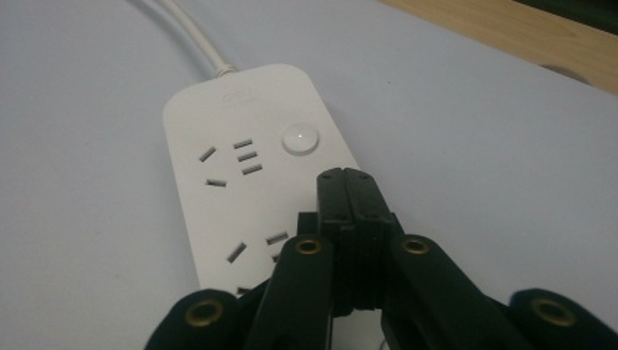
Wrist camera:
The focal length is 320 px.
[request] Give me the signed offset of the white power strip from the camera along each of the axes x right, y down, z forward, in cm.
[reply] -2.1, -1.4, 12.8
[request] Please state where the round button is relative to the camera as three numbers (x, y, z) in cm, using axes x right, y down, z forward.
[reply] -0.3, -1.6, 12.8
